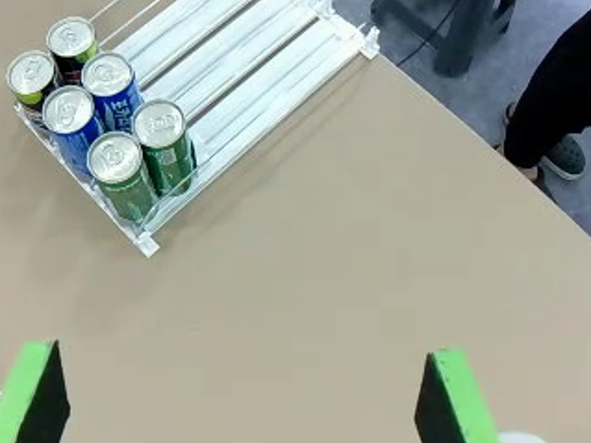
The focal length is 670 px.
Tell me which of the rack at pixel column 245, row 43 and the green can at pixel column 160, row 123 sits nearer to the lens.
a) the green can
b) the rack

a

